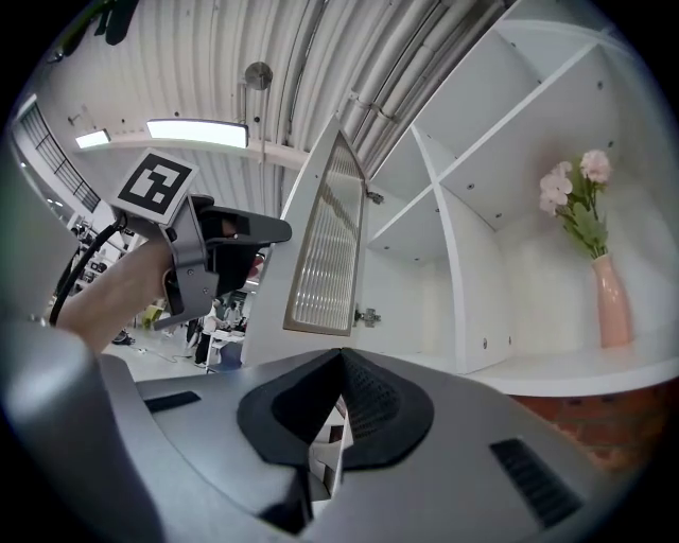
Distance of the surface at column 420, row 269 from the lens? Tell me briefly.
21.2 in.
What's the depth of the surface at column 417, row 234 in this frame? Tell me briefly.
Roughly 15.7 in from the viewpoint.
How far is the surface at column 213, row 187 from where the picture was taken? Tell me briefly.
About 73.4 in.
